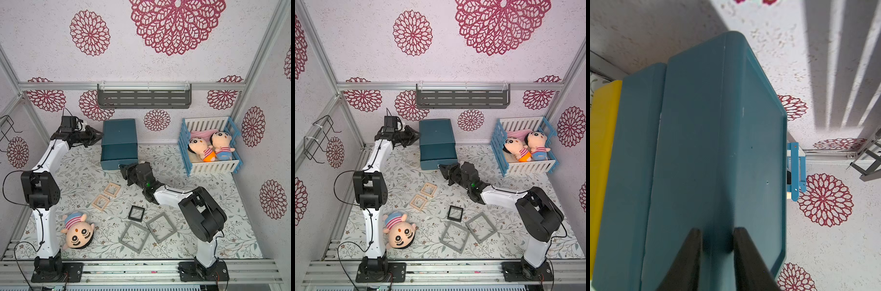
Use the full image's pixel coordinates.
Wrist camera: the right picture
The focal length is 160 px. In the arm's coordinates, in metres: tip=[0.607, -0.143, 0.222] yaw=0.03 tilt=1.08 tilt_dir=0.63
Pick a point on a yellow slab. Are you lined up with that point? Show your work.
Yellow slab: at (593, 176)
Spot straight below the gripper: (721, 236)
Gap right in the image ~ -0.008 m
Gap up in the image ~ 0.023 m
Image right, in the arm's axes = (cos(yaw), sin(yaw)) = (cos(0.03), sin(0.03)) = (1.000, 0.030)
Image up, in the arm's axes = (-sin(yaw), cos(yaw)) = (-0.030, 1.000)
Move = gap right * image right + gap up * image up = -0.008 * (1.000, 0.030) + 0.023 * (-0.030, 1.000) = (-0.009, 0.023) m
Target = tip + move = (0.607, -0.143) + (-0.009, 0.023) = (0.598, -0.120) m
Length of the move = sqrt((-0.009)**2 + 0.023**2) = 0.025 m
Lined up (within 0.02 m)? 0.025 >= 0.02, so no
